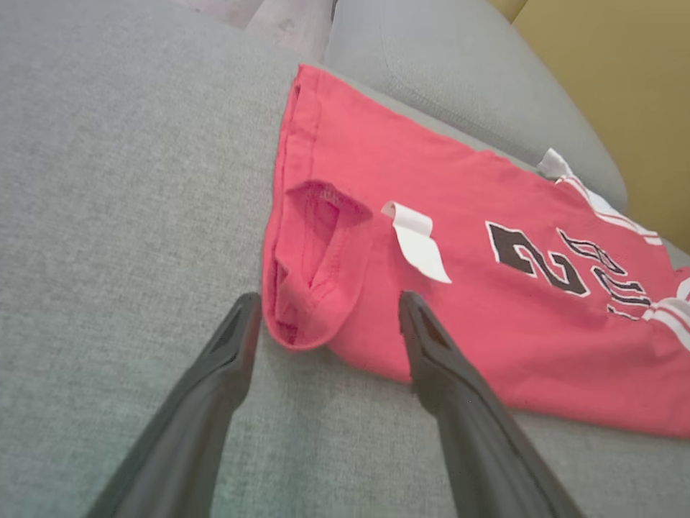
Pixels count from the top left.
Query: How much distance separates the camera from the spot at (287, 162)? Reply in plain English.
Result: The distance between the camera and the spot at (287, 162) comes out to 19.3 centimeters.
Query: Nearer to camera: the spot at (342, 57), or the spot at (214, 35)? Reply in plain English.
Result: Weighing the spot at (342, 57) against the spot at (214, 35) for camera distance, the nearer is the spot at (214, 35).
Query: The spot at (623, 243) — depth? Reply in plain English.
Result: From where the picture was taken, the spot at (623, 243) is about 33.3 centimeters away.
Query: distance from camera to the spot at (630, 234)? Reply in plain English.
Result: Judging by eye, the spot at (630, 234) is 35.7 centimeters from the camera.
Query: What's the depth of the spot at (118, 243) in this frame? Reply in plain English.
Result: Measured from the camera, the spot at (118, 243) is 13.2 centimeters away.
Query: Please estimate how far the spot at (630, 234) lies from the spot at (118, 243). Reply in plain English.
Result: The estimated distance from the spot at (118, 243) to the spot at (630, 234) is 43.5 centimeters.
